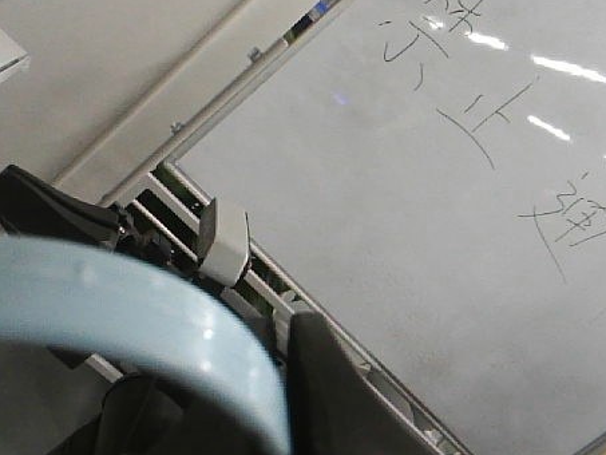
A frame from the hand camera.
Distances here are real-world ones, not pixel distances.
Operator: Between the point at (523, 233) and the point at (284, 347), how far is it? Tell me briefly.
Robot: It comes to 132 cm.
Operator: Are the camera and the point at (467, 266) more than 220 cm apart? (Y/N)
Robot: N
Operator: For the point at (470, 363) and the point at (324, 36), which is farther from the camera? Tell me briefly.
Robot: Probably the point at (470, 363).
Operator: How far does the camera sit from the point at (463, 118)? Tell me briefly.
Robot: Estimated at 126 cm.
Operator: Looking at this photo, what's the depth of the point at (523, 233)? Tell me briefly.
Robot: That's 135 cm.
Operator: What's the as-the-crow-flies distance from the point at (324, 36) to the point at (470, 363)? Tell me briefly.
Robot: Around 76 cm, point to point.
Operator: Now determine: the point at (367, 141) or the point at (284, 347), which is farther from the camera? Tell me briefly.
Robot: The more distant is the point at (367, 141).
